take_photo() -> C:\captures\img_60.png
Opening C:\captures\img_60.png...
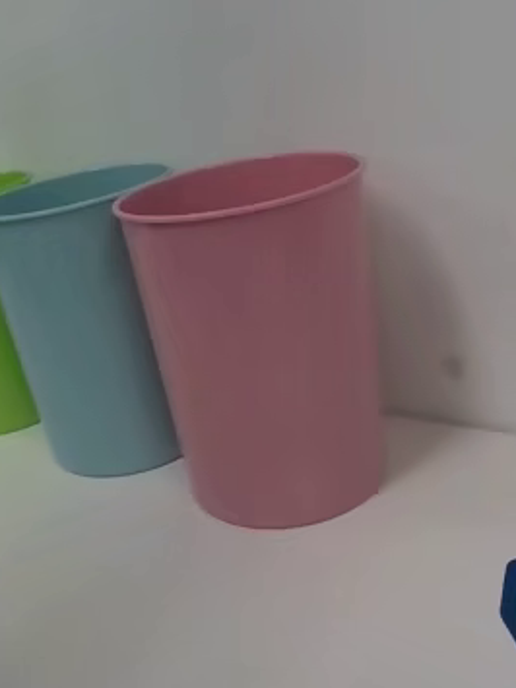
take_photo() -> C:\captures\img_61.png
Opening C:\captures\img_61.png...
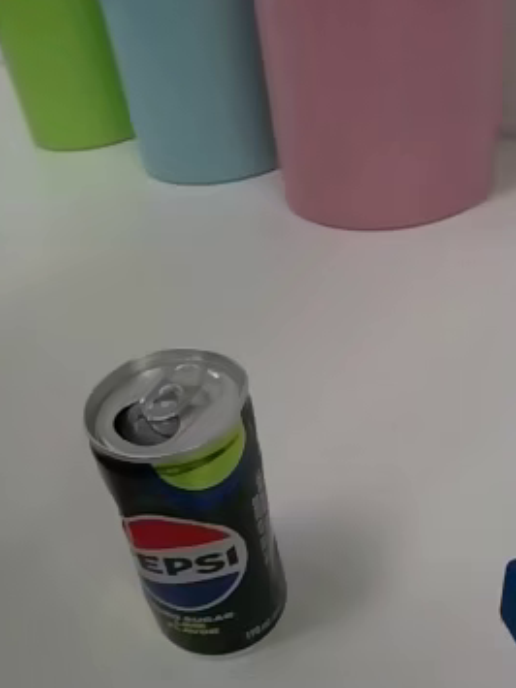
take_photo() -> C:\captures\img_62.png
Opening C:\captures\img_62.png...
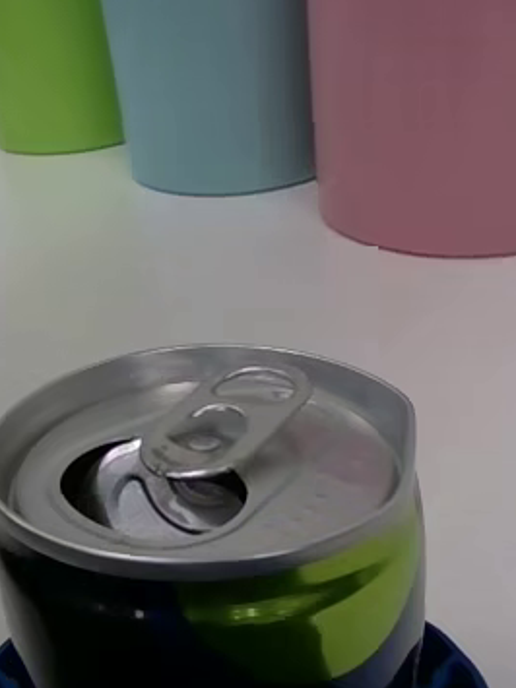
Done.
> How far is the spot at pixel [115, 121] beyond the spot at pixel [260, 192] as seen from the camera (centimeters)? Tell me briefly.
That's about 10.2 cm.
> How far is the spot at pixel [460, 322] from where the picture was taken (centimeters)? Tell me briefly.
That's 32.4 cm.
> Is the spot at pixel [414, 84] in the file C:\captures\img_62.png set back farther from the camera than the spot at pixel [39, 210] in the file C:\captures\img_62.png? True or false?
False
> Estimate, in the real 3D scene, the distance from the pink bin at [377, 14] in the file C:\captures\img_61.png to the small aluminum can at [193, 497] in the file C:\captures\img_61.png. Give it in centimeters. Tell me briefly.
Around 32.2 cm.
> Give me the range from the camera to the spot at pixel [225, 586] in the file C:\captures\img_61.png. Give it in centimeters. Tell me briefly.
The depth is 24.8 cm.
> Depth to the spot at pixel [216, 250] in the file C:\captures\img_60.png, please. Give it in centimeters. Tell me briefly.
Roughly 43.4 cm.
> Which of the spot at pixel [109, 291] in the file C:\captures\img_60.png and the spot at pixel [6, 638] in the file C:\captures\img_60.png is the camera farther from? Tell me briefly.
The spot at pixel [109, 291] in the file C:\captures\img_60.png is more distant.
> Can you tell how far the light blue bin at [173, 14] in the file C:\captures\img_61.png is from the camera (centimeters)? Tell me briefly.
Maybe 53.7 cm.
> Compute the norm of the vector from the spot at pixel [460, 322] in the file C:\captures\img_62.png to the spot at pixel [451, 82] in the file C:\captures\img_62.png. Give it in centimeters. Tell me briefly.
It's about 10.4 cm.
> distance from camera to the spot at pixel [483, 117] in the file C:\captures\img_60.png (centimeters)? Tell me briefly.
50.9 cm or so.
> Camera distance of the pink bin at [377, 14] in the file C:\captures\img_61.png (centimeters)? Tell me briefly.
43.4 cm, roughly.
